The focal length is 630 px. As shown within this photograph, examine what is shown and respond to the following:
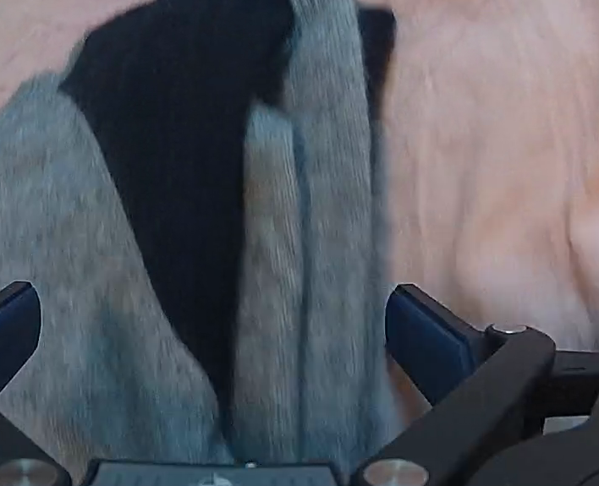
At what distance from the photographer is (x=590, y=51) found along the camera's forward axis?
0.457ft

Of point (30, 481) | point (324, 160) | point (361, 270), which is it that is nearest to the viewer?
point (30, 481)

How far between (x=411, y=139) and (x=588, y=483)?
0.122 m

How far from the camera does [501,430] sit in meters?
0.076

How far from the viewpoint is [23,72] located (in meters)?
0.379

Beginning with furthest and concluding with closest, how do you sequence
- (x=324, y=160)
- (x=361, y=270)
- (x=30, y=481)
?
1. (x=324, y=160)
2. (x=361, y=270)
3. (x=30, y=481)

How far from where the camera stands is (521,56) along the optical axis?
154mm

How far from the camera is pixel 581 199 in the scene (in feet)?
0.432

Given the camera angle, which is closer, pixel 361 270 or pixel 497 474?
pixel 497 474

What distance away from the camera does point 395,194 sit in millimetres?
165

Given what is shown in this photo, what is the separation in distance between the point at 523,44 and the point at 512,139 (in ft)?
0.092

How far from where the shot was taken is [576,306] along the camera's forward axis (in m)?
0.125

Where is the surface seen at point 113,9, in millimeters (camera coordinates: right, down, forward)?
(-103, -130, 325)

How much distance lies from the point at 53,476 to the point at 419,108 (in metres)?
0.141

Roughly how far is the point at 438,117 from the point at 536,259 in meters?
0.051

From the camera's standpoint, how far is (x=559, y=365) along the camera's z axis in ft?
0.289

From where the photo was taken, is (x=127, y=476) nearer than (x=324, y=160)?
Yes

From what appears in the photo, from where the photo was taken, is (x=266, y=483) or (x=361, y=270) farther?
(x=361, y=270)

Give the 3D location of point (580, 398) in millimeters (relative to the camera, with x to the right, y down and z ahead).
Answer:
(42, 24, 86)

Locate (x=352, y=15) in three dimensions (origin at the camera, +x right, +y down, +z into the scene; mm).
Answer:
(18, -71, 189)

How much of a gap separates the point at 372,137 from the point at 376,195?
0.067 feet

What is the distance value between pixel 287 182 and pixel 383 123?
0.115 feet

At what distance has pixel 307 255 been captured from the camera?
0.493ft
